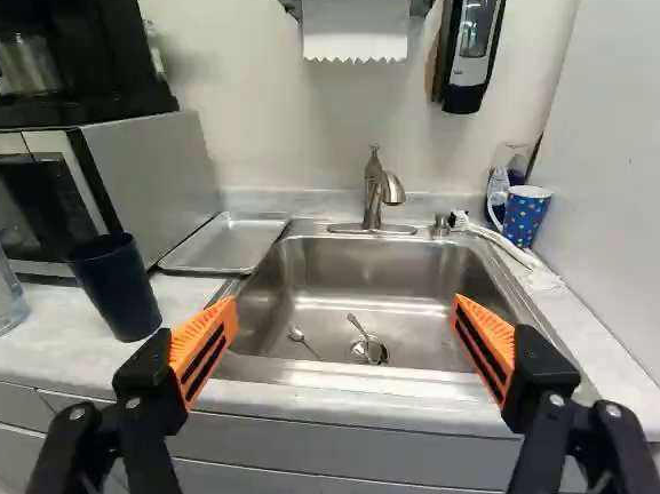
Please tell me the depth of the microwave at column 143, row 184 as seen from the camera. I need it in centimeters. A rough figure will do. Tell me briefly. -> Roughly 56 centimeters.
Length of the straight line joining the blue dotted cup at column 524, row 215 and the sink at column 400, row 280 (centimeters)? A rough figure will do. Tell me briefly. -> Around 35 centimeters.
Okay, the sink at column 400, row 280 versus the dark cup at column 117, row 287: which one's closer to the camera? Tell me briefly. -> The dark cup.
How far into the scene is the blue dotted cup at column 524, row 215, counting from the camera (centimeters)? A rough figure will do. Tell me briefly. -> 65 centimeters.
Check the length of the dark cup at column 117, row 287. I need it in centimeters. A rough figure will do. Tell me briefly. -> It comes to about 18 centimeters.
Which of the soap dispenser at column 471, row 30 or the shallow metal tray at column 225, row 241 is the shorter distance from the camera? Tell me briefly. -> The nearer one is the soap dispenser.
